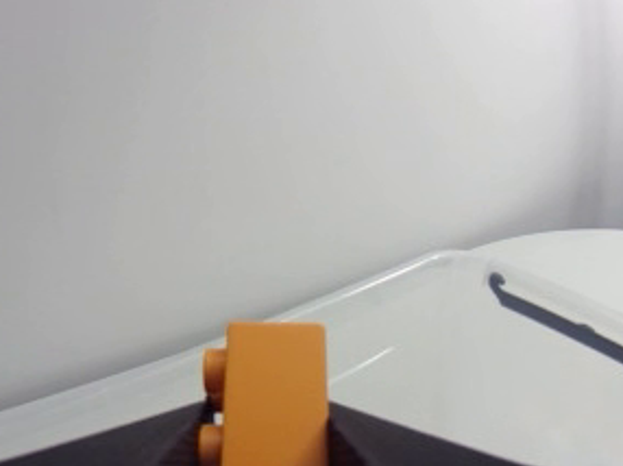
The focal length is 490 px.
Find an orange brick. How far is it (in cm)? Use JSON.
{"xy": [275, 406], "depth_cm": 9.4}
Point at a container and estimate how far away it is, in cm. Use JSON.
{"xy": [608, 351], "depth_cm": 19.8}
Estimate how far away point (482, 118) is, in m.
0.63
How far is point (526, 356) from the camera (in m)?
0.24
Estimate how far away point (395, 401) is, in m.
0.28
